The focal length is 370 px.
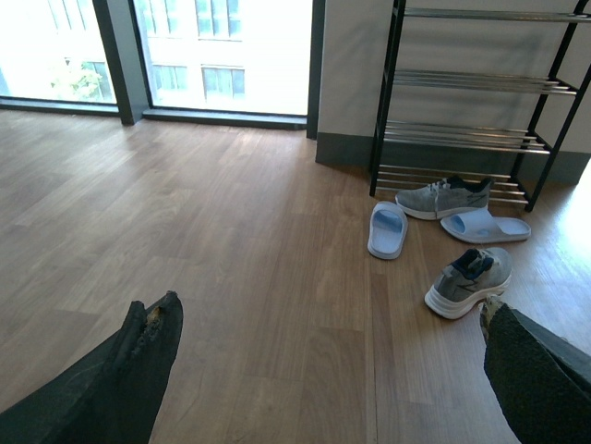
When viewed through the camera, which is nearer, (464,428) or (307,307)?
(464,428)

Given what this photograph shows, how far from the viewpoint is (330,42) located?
1165 mm

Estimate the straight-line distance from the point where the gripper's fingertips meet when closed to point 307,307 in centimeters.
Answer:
68.6

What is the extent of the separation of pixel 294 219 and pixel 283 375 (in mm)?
496

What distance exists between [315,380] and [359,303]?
0.204m

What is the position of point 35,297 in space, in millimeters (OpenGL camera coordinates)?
(-567, -152, -797)

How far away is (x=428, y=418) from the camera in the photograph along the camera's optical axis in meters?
0.584

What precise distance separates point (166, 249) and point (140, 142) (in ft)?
2.807

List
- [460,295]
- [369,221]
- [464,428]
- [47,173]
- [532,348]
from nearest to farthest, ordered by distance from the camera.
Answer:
1. [532,348]
2. [464,428]
3. [460,295]
4. [369,221]
5. [47,173]

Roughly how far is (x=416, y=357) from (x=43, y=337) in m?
0.709

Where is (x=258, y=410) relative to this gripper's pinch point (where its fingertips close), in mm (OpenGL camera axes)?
(-70, -274, -493)

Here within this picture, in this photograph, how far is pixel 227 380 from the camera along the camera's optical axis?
63.8 cm

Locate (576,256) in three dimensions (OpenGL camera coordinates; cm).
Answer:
(71.9, -7.5, -93.4)

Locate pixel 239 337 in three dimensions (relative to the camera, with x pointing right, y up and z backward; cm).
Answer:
(-10.8, -21.1, -71.1)

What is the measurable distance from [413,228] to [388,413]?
0.548 metres

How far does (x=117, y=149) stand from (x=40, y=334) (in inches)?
40.01

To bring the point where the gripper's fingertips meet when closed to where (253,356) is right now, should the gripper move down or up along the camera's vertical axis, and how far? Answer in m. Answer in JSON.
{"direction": "down", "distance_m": 0.214}

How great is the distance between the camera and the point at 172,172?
4.379 feet

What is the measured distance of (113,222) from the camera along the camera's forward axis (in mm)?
1051

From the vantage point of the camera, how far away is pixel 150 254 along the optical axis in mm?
921

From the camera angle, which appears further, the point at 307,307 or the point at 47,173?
the point at 47,173

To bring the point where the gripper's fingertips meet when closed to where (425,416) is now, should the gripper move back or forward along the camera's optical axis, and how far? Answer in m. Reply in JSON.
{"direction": "forward", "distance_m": 0.486}

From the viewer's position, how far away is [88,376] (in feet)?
0.219

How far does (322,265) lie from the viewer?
88.1cm

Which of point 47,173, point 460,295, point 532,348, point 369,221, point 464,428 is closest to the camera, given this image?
point 532,348

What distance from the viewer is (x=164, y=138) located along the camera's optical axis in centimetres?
163.8

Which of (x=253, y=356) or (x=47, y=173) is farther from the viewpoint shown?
(x=47, y=173)
